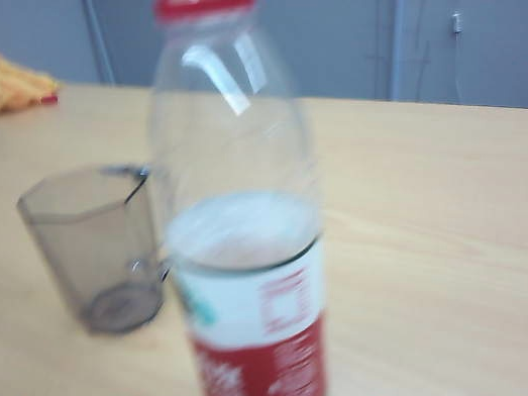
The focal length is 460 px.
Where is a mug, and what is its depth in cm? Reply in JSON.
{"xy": [101, 246], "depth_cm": 28.3}
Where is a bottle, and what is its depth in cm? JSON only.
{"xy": [241, 253], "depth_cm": 16.3}
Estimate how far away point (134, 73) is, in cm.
248.4
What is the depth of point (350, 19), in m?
1.79
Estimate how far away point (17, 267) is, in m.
0.42
